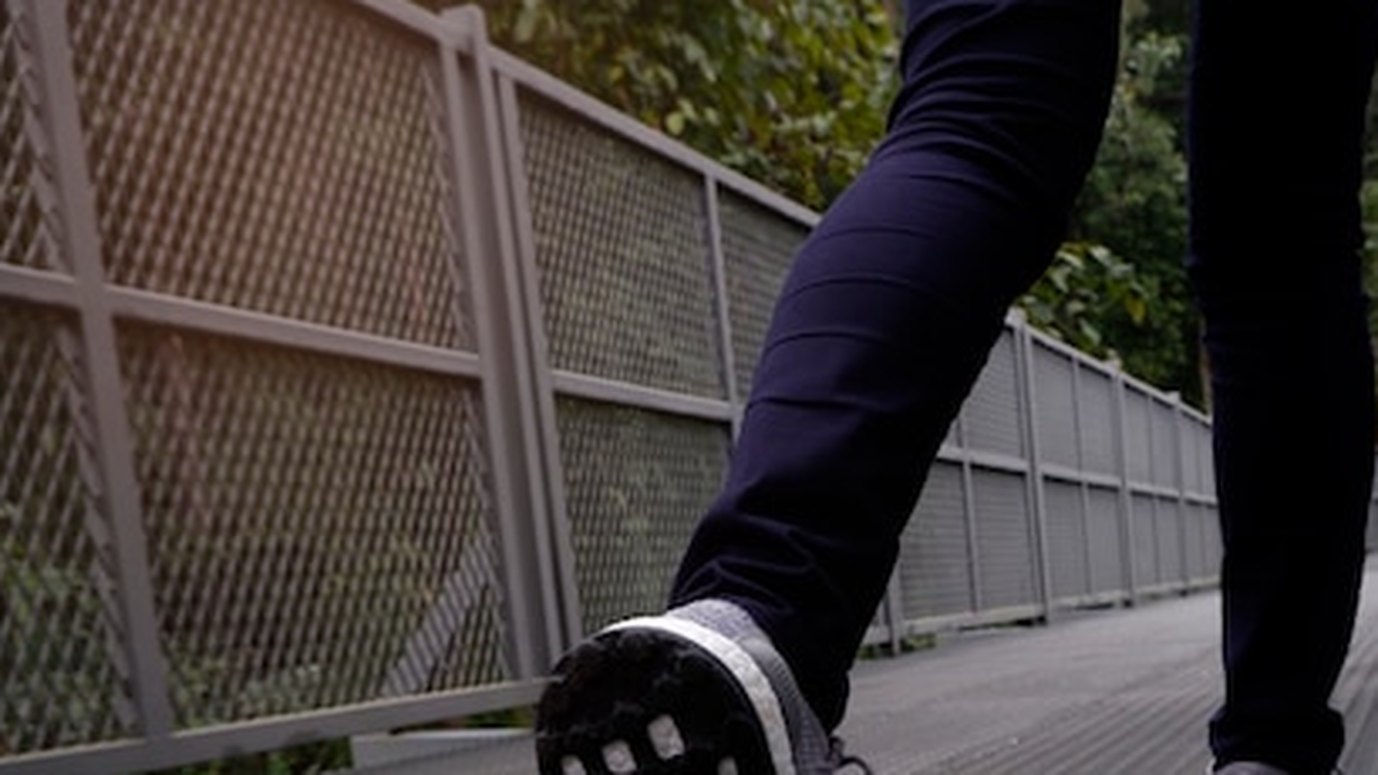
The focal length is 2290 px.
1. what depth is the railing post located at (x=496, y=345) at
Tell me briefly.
Around 3.35 m.
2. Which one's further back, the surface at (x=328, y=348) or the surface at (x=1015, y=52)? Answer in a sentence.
The surface at (x=328, y=348) is further away.
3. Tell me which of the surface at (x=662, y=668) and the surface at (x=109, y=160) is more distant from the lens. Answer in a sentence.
That's the surface at (x=109, y=160).
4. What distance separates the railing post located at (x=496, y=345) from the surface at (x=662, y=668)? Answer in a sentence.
It comes to 2.22 m.
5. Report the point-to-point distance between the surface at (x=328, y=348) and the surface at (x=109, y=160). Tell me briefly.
Estimated: 0.38 m.
